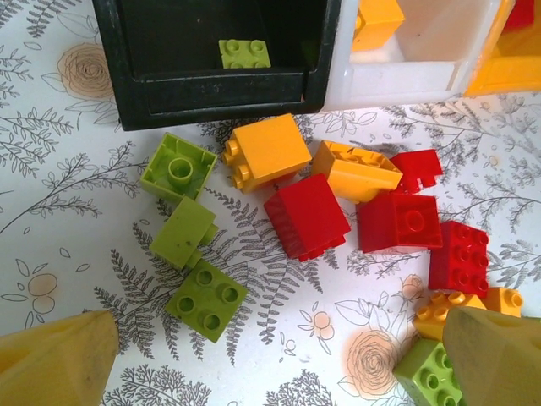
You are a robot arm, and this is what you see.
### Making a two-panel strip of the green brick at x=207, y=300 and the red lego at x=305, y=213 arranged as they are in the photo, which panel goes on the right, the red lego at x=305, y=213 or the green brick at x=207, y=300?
the red lego

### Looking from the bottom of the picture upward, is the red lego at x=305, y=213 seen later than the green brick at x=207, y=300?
yes

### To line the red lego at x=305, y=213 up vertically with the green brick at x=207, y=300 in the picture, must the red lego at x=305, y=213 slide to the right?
no

